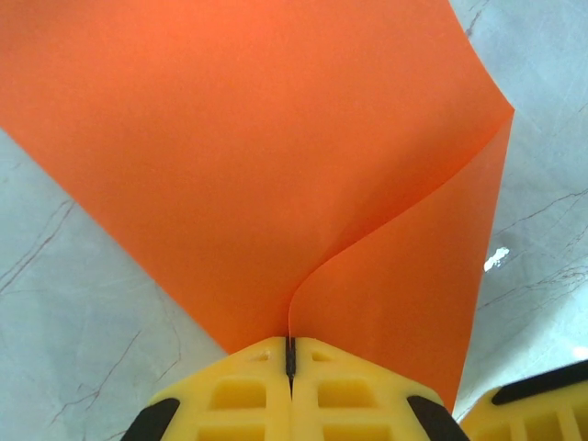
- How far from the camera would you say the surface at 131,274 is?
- approximately 7.8 centimeters
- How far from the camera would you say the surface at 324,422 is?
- approximately 5.6 centimeters
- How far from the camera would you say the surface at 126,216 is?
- approximately 7.5 centimeters
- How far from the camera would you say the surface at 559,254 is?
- approximately 12.3 centimeters
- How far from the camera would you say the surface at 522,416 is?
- approximately 8.4 centimeters
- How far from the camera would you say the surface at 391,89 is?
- approximately 8.9 centimeters
